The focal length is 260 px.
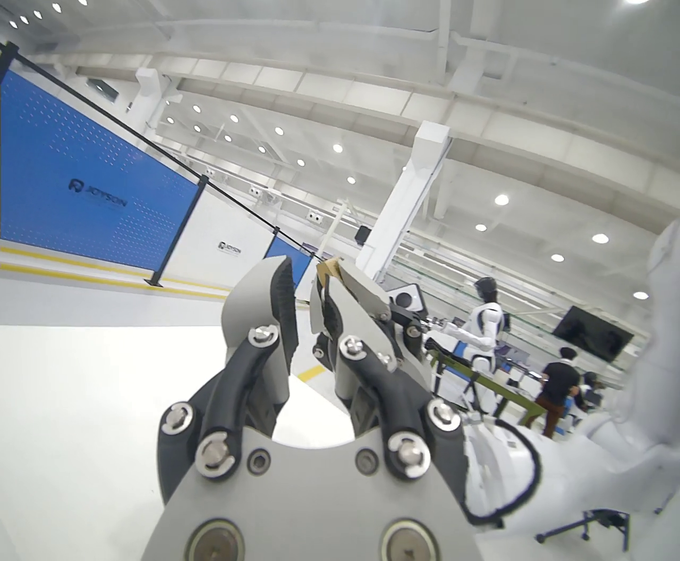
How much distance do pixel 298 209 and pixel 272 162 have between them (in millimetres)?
1764

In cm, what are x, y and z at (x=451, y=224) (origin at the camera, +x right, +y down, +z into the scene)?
(368.3, -165.3, 708.7)

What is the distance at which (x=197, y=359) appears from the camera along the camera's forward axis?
506mm

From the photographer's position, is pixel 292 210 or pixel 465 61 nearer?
pixel 465 61

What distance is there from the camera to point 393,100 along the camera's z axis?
4.876 m

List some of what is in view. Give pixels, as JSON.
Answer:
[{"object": "brass lock", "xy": [324, 267]}]

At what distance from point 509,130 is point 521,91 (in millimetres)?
671

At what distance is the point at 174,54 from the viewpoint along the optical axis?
5.984 m

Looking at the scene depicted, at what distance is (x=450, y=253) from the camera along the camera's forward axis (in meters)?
7.144

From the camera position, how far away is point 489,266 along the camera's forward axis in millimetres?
6813

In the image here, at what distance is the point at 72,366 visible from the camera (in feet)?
1.091

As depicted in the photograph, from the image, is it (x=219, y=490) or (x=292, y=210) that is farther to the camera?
(x=292, y=210)

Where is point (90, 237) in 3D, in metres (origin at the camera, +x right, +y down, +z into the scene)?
(-1.745, -0.350, 1.828)

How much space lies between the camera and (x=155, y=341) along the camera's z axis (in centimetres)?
48.9

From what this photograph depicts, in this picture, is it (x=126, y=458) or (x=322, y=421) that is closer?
(x=126, y=458)

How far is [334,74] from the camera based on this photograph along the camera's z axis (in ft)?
16.997

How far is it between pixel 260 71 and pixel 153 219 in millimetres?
5600

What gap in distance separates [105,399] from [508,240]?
8292 millimetres
